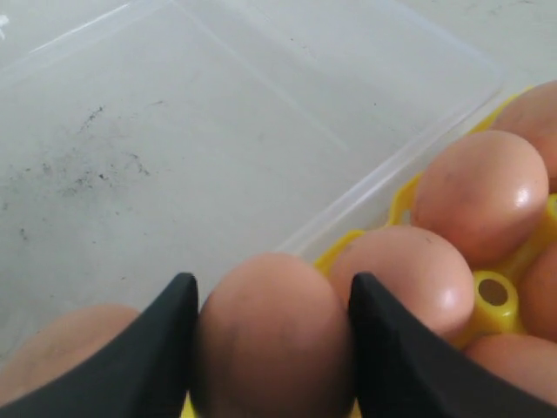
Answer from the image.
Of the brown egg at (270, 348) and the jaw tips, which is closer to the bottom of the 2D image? the brown egg at (270, 348)
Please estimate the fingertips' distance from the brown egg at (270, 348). 3.3cm
